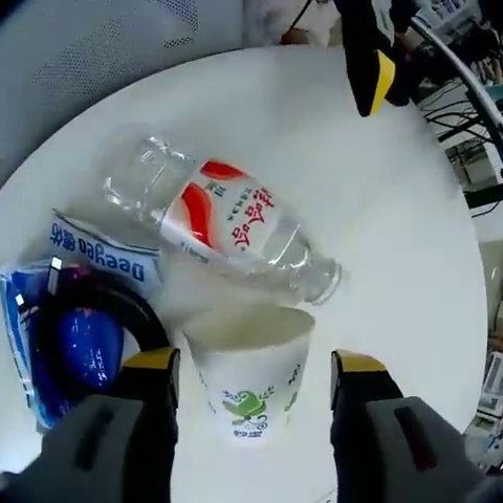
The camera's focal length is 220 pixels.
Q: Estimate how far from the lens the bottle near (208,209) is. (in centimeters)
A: 9.8 cm.
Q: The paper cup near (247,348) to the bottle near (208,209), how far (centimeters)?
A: 6.4 cm.
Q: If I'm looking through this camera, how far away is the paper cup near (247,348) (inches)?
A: 3.5 in.
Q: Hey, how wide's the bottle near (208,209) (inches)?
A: 1.9 in.
